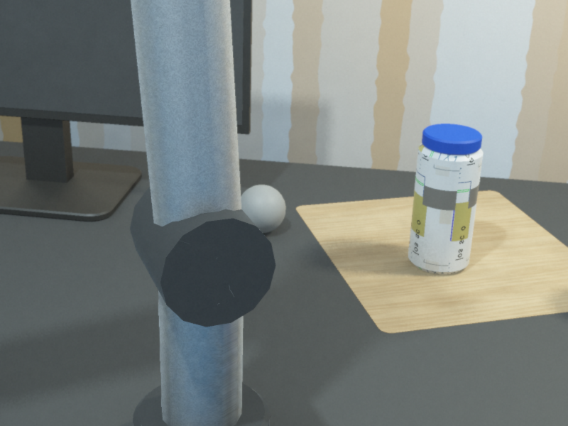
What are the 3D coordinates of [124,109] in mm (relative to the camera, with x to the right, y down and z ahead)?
(-195, -126, 1083)

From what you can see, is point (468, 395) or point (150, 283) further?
point (150, 283)

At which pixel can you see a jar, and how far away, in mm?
[445, 198], 922 mm

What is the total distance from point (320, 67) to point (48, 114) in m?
0.484

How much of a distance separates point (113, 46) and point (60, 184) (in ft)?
0.665

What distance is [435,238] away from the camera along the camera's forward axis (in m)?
0.942

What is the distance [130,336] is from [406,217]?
41.5cm

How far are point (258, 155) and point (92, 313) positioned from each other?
0.667 m

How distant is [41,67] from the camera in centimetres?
107.6

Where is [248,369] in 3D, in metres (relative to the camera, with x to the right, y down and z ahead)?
(-0.031, 0.139, 0.786)

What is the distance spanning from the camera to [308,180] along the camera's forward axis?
1.206 metres

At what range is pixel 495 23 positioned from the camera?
1.352m

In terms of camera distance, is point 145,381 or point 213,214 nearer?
point 213,214

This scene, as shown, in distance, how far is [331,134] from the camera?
1.457 metres

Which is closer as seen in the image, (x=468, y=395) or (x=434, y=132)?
(x=468, y=395)

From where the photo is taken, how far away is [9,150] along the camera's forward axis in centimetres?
128.0

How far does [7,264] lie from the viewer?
956mm

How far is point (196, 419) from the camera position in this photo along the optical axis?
2.097 feet
